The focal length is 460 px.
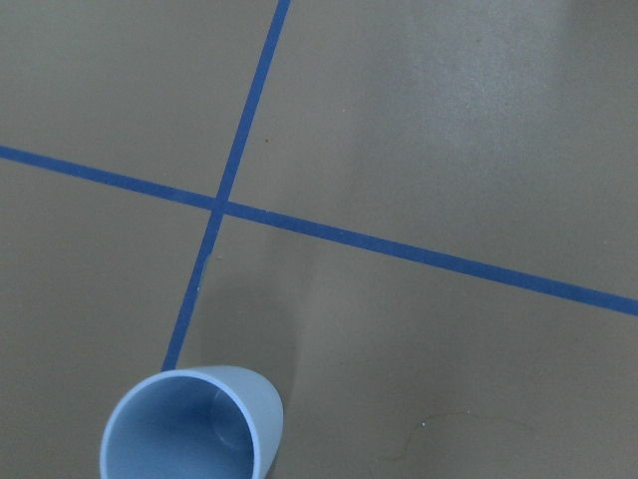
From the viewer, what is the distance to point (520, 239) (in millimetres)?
313

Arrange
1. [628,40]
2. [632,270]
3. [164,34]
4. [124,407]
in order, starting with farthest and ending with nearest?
[164,34] → [628,40] → [632,270] → [124,407]

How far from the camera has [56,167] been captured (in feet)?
1.226

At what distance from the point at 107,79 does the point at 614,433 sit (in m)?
0.451

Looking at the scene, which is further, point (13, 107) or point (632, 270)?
point (13, 107)

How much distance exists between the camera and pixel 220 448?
1.022 ft

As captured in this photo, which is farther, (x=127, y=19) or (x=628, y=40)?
(x=127, y=19)

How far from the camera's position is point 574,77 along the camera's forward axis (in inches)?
12.78

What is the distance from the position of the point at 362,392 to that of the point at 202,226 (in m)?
0.167

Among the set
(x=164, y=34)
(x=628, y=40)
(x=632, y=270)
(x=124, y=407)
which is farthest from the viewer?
(x=164, y=34)

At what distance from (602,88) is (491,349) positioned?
0.198 metres

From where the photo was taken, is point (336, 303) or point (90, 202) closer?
point (336, 303)

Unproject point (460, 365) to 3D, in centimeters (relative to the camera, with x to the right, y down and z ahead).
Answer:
(9.4, 8.5, 30.6)

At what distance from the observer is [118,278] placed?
0.350 m

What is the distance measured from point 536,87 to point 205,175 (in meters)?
0.251

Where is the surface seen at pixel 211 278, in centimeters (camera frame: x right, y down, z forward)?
(-7.9, 3.0, 34.0)

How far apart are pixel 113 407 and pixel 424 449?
22.2 cm

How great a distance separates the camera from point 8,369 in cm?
35.1

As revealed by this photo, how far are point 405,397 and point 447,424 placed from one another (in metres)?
0.031

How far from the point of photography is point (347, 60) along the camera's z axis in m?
0.352

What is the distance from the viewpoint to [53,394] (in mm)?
343

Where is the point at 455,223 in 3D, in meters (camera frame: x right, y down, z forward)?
(0.095, -0.010, 0.321)

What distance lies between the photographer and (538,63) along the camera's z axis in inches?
13.00
